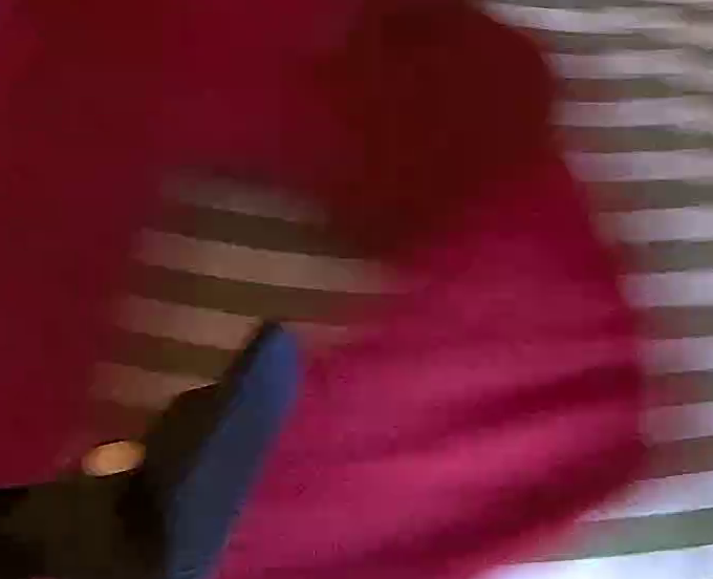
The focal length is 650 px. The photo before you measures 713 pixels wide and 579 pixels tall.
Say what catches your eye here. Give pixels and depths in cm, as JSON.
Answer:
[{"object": "red garment", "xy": [114, 131], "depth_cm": 28.1}]

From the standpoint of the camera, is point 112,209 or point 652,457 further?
point 112,209

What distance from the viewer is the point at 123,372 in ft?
0.793

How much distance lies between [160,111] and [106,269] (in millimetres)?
78

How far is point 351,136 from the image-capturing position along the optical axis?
0.908 feet

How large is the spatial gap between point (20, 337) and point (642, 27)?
0.333 meters

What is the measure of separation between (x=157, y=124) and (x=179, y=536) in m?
0.239

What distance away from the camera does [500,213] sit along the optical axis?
0.259m

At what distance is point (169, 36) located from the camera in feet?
0.979

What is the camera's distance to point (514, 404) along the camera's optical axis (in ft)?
0.740

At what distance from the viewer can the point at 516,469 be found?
0.710 ft

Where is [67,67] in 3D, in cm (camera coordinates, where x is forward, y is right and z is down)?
(29.4, -15.3, -10.2)

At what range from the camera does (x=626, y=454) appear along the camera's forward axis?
0.710ft

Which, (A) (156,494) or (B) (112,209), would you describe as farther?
(B) (112,209)

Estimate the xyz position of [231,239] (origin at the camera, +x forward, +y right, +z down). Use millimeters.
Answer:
(263, -52, -19)

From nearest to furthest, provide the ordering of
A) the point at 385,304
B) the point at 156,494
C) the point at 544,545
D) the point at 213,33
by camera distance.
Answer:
the point at 156,494, the point at 544,545, the point at 385,304, the point at 213,33

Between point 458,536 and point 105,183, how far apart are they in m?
0.202

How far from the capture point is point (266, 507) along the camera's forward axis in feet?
0.719
